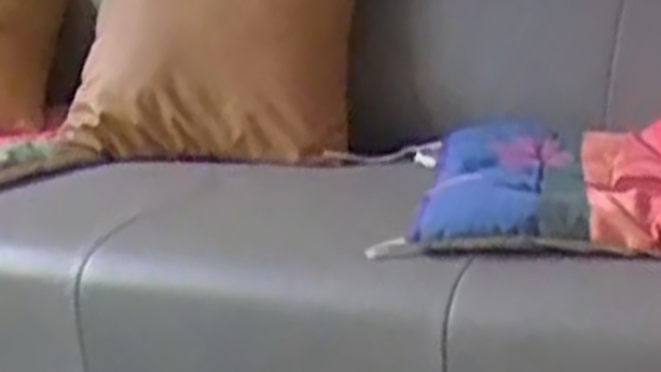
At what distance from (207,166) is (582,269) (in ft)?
1.771

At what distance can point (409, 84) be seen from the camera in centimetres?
146.4

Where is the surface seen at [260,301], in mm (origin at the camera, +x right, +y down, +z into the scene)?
(-65, 108, 1048)

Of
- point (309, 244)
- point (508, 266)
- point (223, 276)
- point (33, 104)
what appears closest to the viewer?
point (508, 266)

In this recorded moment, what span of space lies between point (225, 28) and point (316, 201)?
0.784 feet

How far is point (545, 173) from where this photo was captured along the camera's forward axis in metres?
1.183

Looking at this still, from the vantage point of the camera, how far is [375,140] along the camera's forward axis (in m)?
1.532

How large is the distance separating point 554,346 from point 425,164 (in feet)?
1.346

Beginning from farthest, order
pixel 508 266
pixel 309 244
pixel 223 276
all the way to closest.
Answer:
pixel 309 244, pixel 223 276, pixel 508 266

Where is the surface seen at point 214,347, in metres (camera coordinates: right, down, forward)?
(-0.110, 0.155, 1.079)

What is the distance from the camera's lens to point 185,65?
1400 mm

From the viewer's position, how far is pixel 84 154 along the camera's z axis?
1.441m

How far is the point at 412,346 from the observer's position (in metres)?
1.001

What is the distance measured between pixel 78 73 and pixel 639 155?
0.734m

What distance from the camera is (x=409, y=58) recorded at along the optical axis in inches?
56.49

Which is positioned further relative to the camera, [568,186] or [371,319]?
[568,186]

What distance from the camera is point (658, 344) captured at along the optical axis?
0.954m

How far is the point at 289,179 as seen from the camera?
136.2 centimetres

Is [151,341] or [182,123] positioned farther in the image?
[182,123]

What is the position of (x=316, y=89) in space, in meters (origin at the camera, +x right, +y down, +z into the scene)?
(-0.016, -0.120, 1.404)

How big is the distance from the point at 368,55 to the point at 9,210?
1.579 ft

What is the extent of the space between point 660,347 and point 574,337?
76 millimetres
